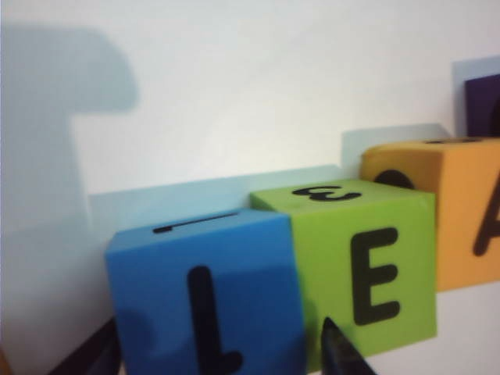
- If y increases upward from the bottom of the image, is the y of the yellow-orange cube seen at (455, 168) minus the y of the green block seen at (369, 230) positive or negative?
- Positive
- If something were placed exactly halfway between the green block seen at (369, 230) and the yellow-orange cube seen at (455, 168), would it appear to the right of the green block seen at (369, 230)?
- Yes
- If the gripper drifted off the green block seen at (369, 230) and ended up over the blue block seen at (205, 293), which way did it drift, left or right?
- Left
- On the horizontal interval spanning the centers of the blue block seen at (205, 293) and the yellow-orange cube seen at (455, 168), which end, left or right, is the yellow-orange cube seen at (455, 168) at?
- Right
